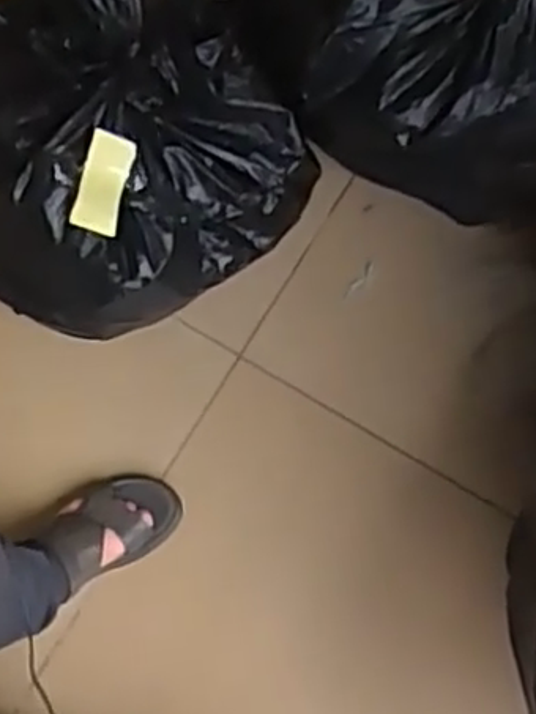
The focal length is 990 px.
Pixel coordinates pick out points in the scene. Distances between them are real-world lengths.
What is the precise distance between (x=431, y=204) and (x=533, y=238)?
147mm

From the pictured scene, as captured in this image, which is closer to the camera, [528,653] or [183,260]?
[528,653]

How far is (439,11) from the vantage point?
113.1 cm

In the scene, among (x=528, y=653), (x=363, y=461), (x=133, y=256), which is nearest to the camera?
(x=528, y=653)

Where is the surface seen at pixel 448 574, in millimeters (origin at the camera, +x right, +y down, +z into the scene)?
(227, 274, 1251)

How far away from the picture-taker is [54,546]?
4.043ft

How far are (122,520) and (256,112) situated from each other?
0.536 meters

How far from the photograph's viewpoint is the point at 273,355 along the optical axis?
1368mm

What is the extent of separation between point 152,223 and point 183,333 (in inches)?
9.03

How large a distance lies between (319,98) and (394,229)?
0.267 m

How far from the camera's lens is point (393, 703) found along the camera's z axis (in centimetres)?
122.0

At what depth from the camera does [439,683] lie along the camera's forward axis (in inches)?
47.83

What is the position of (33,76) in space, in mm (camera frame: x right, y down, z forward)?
(-285, -342, 1204)

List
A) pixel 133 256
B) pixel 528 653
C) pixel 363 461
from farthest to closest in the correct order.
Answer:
pixel 363 461
pixel 133 256
pixel 528 653

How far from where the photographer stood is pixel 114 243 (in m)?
1.185

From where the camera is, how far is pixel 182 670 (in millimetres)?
1265

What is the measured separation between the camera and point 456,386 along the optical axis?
1320mm

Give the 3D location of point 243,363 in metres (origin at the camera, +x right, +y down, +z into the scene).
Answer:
(-0.034, 0.008, 1.368)

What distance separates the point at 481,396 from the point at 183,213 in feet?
1.500

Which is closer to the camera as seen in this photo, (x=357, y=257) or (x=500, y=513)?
(x=500, y=513)

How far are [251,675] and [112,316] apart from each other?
484 mm

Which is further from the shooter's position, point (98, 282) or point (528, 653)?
point (98, 282)

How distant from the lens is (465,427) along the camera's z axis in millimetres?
1304
